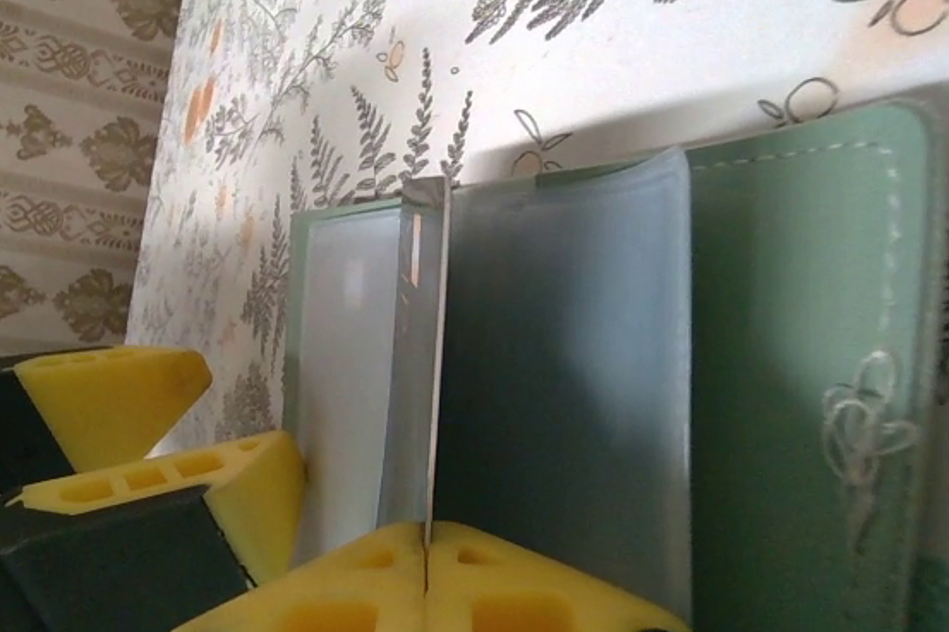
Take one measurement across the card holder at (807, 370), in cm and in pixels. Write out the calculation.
Physical span ≈ 2.4 cm
Edges: (691, 409), (928, 406)
Apparent span = sqrt((928 - 691)^2 + (409 - 406)^2) = 237 px
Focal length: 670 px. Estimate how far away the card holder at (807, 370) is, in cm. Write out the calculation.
Distance from the camera = focal length * physical span / apparent span = 670 * 2.4 / 237 = 6.8 cm
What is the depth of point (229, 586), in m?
0.14
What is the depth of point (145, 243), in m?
0.54
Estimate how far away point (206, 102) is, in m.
0.40
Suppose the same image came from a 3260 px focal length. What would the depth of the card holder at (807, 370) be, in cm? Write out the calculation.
Distance from the camera = focal length * physical span / apparent span = 3260 * 2.4 / 237 = 33.0 cm
